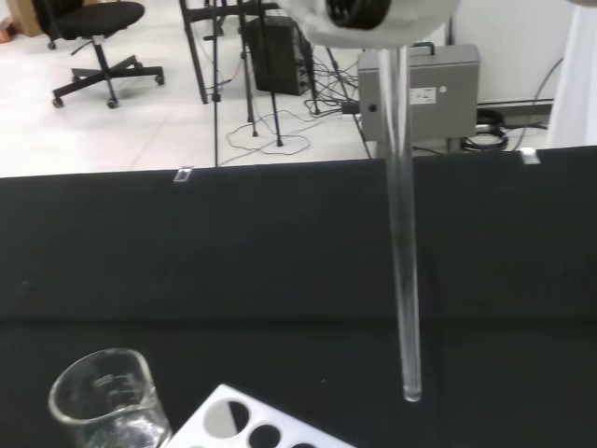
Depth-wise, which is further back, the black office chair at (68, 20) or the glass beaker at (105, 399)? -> The black office chair
